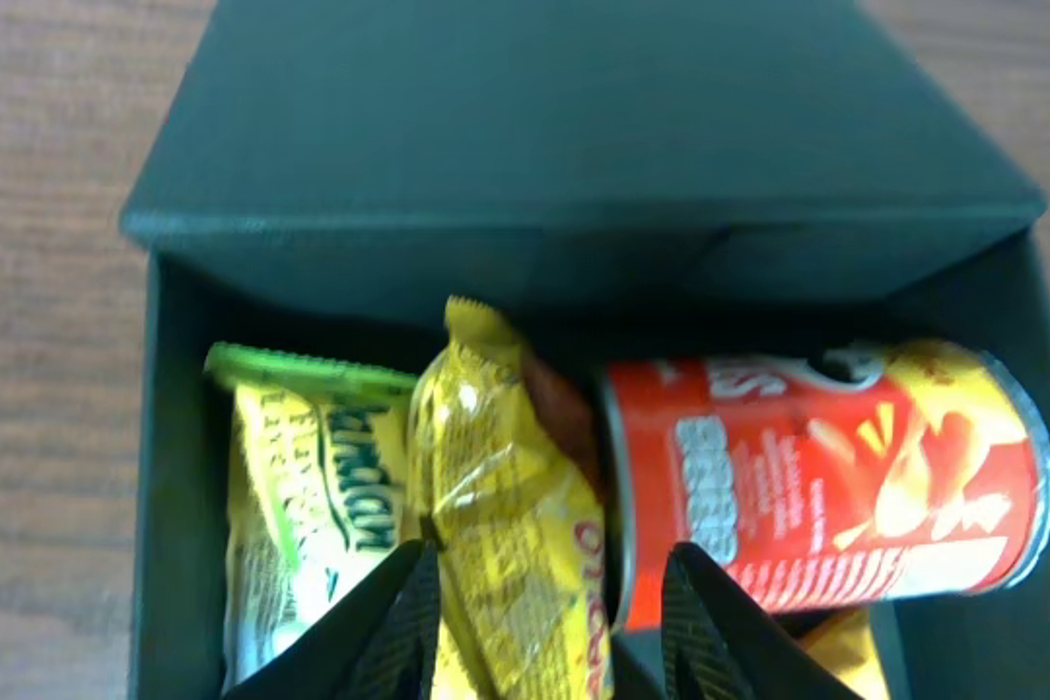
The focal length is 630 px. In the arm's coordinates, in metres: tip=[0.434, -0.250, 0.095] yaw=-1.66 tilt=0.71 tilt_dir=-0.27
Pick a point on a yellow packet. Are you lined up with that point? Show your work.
Yellow packet: at (500, 496)
Where the gripper would land if it went straight down: (516, 556)
Offset right in the image ≈ -0.004 m
Offset up in the image ≈ 0.012 m
Image right, in the arm's axes = (cos(yaw), sin(yaw)) = (cos(-1.66), sin(-1.66)) = (-0.089, -0.996)
Image up, in the arm's axes = (-sin(yaw), cos(yaw)) = (0.996, -0.089)
Move = offset right * image right + offset up * image up = -0.004 * (-0.089, -0.996) + 0.012 * (0.996, -0.089) = (0.012, 0.003) m
Goal = tip + move = (0.434, -0.250) + (0.012, 0.003) = (0.446, -0.247) m
Distance to move = sqrt(0.012^2 + 0.003^2) = 0.012 m
Lined up (within 0.02 m)? 0.012 < 0.02, so yes
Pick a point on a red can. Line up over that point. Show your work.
Red can: at (850, 467)
Where the gripper would land if it went straight down: (516, 556)
Offset right in the image ≈ 0.072 m
Offset up in the image ≈ 0.018 m
Image right, in the arm's axes = (cos(yaw), sin(yaw)) = (cos(-1.66), sin(-1.66)) = (-0.089, -0.996)
Image up, in the arm's axes = (-sin(yaw), cos(yaw)) = (0.996, -0.089)
Move = offset right * image right + offset up * image up = 0.072 * (-0.089, -0.996) + 0.018 * (0.996, -0.089) = (0.012, -0.073) m
Goal = tip + move = (0.434, -0.250) + (0.012, -0.073) = (0.446, -0.323) m
Distance to move = sqrt(0.012^2 + (-0.073)^2) = 0.074 m
Lined up to begin with (within 0.02 m)? 0.074 >= 0.02, so no
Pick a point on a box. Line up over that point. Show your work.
Box: at (691, 175)
Where the gripper would land if it went straight down: (516, 556)
Offset right in the image ≈ 0.036 m
Offset up in the image ≈ 0.082 m
Image right, in the arm's axes = (cos(yaw), sin(yaw)) = (cos(-1.66), sin(-1.66)) = (-0.089, -0.996)
Image up, in the arm's axes = (-sin(yaw), cos(yaw)) = (0.996, -0.089)
Move = offset right * image right + offset up * image up = 0.036 * (-0.089, -0.996) + 0.082 * (0.996, -0.089) = (0.078, -0.043) m
Goal = tip + move = (0.434, -0.250) + (0.078, -0.043) = (0.512, -0.293) m
Distance to move = sqrt(0.078^2 + (-0.043)^2) = 0.089 m
Lined up to begin with (within 0.02 m)? 0.089 >= 0.02, so no
